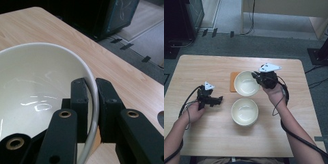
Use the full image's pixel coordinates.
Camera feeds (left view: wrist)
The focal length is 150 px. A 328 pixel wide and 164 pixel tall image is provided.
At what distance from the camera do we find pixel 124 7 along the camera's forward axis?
1.568 metres

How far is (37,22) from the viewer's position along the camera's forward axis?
470 mm

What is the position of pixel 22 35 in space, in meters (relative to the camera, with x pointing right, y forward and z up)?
(-0.168, 0.410, 0.131)

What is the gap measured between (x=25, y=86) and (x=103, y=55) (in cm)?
27.2

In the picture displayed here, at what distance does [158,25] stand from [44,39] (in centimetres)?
225.1

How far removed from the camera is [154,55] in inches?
63.20

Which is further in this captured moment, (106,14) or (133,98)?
(106,14)

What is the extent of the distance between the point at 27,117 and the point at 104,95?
11.9cm

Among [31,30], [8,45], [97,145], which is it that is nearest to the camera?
[97,145]

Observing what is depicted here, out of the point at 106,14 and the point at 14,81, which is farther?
the point at 106,14

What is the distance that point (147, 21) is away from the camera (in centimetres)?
219.4

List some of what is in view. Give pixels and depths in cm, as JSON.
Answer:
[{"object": "cream bowl", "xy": [11, 105], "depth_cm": 16.6}]

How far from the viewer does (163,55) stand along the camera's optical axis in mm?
1634

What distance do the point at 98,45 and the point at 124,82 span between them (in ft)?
0.489

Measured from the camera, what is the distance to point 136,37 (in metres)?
1.827

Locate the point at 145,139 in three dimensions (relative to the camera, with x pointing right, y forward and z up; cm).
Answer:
(2.3, 5.4, -2.1)

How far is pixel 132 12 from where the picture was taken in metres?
1.760

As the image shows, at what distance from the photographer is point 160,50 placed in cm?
169.1
